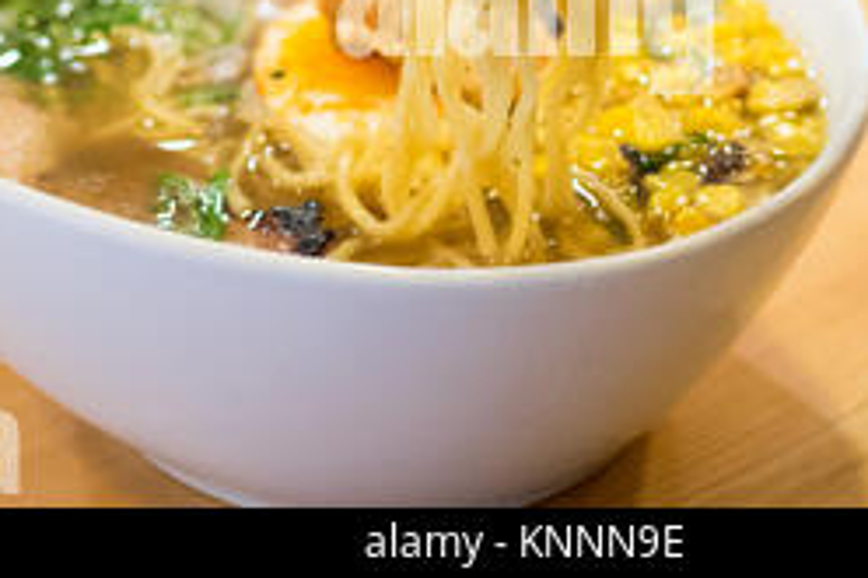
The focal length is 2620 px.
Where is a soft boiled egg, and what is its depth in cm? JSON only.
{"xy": [320, 78], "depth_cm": 63.1}
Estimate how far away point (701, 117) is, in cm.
60.6
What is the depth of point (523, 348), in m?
0.504
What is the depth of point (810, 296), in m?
0.619
